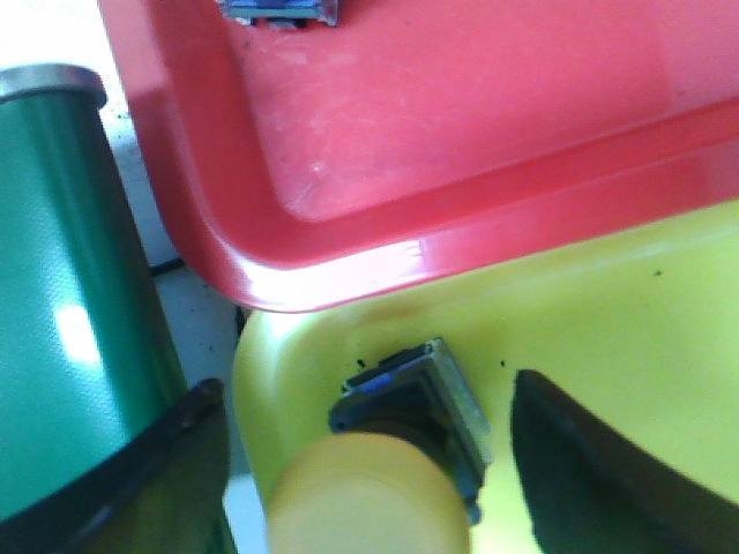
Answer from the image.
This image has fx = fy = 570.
Input: remaining gripper advance to the red tray located at x=427, y=139, in centimeters? Tell me briefly.
Output: Approx. 7.6 cm.
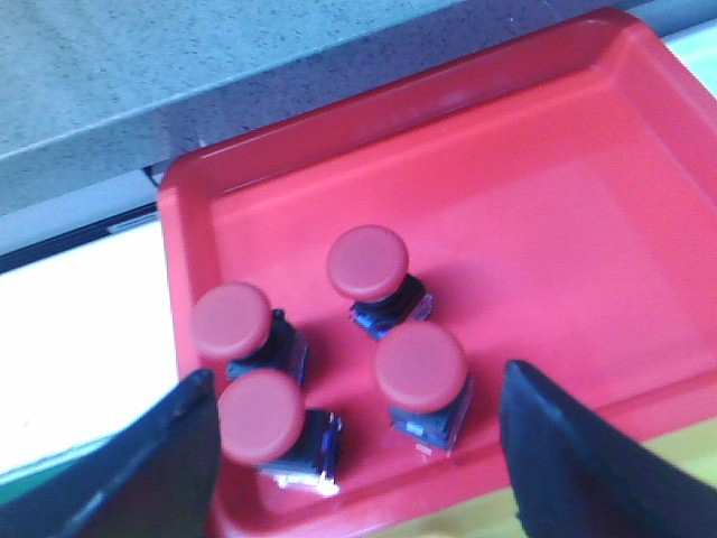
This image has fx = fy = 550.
Input: remaining gripper advance to the red button located at x=262, y=411, in centimeters? Tell me briefly.
Output: Approx. 8.7 cm.
